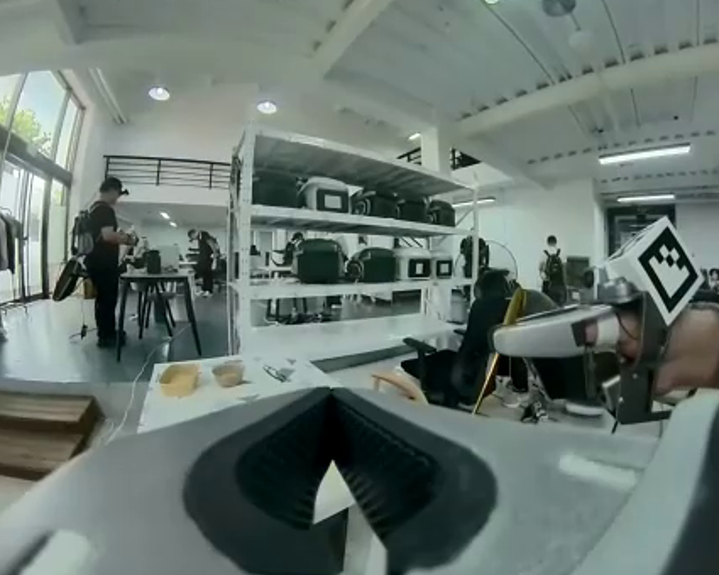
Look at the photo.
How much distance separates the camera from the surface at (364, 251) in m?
Maybe 1.71m.
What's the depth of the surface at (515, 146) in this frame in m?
3.16m, roughly.
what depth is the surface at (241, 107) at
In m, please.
Estimated at 5.34m.
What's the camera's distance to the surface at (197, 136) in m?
About 5.06m from the camera.
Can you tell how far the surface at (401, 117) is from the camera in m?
2.21m, roughly.
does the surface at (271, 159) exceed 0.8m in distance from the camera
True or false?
true
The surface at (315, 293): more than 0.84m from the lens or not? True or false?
true
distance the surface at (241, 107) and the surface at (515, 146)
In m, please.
My estimate is 6.45m.
